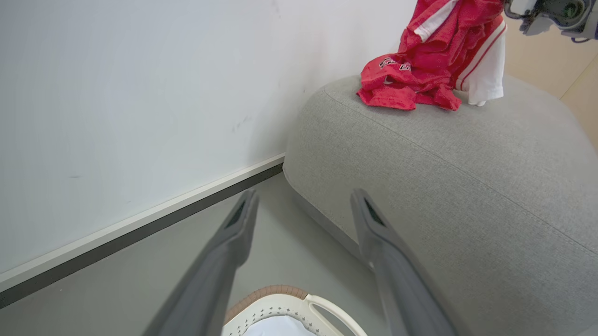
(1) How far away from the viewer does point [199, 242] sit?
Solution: Approx. 19.9 inches
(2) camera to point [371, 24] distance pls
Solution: Approx. 25.0 inches
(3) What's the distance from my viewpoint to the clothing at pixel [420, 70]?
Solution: Approx. 15.5 inches
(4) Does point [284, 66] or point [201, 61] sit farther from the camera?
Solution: Point [284, 66]
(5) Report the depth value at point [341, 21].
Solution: Approx. 21.5 inches
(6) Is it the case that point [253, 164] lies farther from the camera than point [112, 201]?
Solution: Yep
